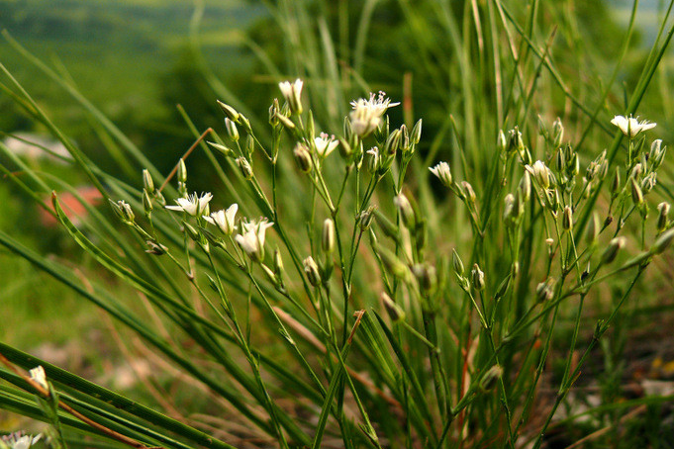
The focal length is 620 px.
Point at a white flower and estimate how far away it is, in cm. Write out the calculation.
Location: (368, 113)
Edge pixels: (352, 131), (385, 97)
Size in pixels = √((385 − 352)² + (131 − 97)²) = 47 px
Physical size ≈ 1.0 cm
Distance from the camera = focal length × physical size ÷ size in pixels = 620 × 1.0 ÷ 47 = 13.2 cm
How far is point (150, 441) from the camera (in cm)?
14.0
